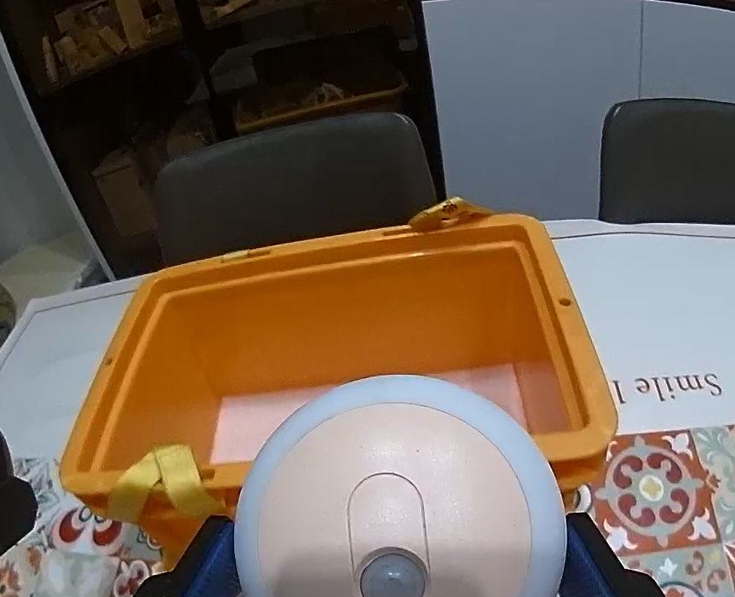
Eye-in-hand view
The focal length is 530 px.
<question>Please determine how far apart pixel (x=241, y=181) and the pale dome light at (x=398, y=542) are. I need it in centimetres.</question>
<answer>65.4</answer>
<question>How far away does pixel (x=297, y=51) sit from the point where this was shot? I need it in centimetres.</question>
<answer>125.3</answer>
<question>Need to know the nearer one: pixel (x=241, y=181) or the pale dome light at (x=398, y=542).</question>
<answer>pale dome light at (x=398, y=542)</answer>
<question>Find the depth of pixel (x=697, y=158). I need it in centimetres.</question>
<answer>54.3</answer>
<question>Distance, pixel (x=329, y=67) to pixel (x=297, y=51)? I need it in centimetres.</question>
<answer>9.8</answer>
<question>What's the range from the camera to pixel (x=267, y=83)? I need it in centimetres.</question>
<answer>126.0</answer>
